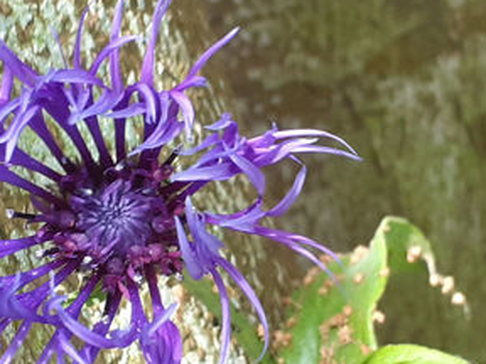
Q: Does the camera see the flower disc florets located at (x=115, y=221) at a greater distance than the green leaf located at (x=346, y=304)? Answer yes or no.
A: No
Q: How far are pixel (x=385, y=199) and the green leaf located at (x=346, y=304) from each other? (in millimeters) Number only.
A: 78
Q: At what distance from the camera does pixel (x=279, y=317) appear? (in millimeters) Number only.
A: 247
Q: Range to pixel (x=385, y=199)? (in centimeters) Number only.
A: 32.0
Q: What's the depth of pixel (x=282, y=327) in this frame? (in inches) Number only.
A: 9.7
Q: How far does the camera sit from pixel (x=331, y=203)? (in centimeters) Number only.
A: 31.6
